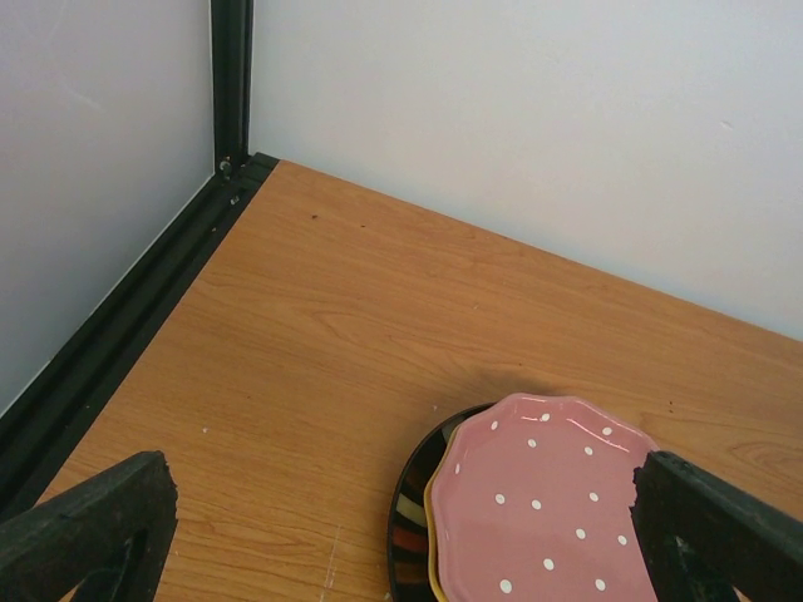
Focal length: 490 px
If you cut the picture in two and binned the half without the part of the pink white-dotted plate at (533, 492), which half, right or left, did you bin?
Answer: left
If a spotlight crossed the photo starting at the left edge, would it light the pink white-dotted plate at (533, 492) before or after lighting the centre?
Answer: after
